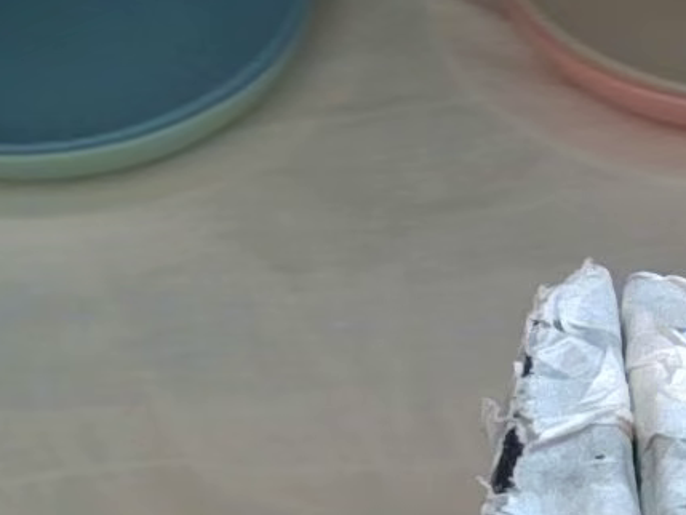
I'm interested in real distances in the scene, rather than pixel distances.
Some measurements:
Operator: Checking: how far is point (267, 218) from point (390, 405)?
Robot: Approximately 3.2 inches
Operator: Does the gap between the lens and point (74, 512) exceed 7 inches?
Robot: Yes
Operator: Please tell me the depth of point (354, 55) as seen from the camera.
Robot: Approximately 17.2 inches
